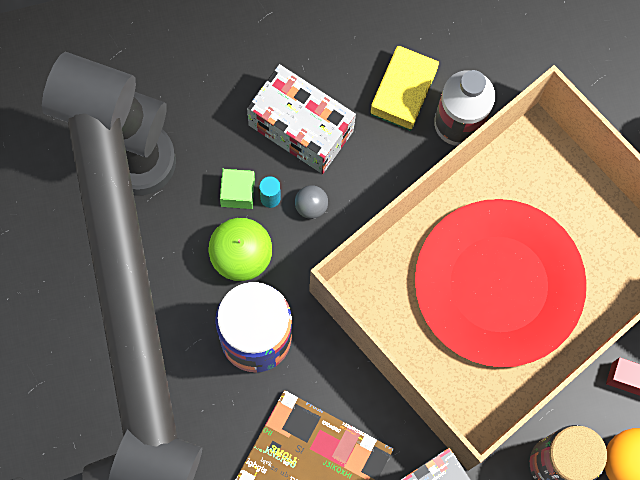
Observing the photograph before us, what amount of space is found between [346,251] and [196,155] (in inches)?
10.17

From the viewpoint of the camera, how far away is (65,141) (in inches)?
71.51

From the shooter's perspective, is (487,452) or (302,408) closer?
(487,452)

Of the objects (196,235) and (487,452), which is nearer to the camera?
(487,452)

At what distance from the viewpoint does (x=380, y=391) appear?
68.75 inches

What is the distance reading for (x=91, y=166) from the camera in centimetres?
141.7

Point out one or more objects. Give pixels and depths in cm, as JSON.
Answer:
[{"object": "sponge", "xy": [404, 88], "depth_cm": 180.3}, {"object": "ball", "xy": [311, 202], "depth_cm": 176.0}]

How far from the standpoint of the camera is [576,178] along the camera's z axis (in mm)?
1815

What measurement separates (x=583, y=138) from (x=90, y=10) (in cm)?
67.3

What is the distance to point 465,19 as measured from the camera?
6.132ft

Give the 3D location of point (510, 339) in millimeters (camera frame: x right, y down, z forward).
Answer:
(240, 125, 1754)

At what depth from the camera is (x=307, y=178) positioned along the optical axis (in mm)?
1811

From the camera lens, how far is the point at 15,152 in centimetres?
181.1

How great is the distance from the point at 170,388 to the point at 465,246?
41.6cm

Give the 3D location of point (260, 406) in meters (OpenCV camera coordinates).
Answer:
(-0.074, 0.208, 1.739)

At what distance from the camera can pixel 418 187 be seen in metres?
1.699

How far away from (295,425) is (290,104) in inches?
15.83

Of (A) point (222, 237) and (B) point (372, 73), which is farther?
(B) point (372, 73)
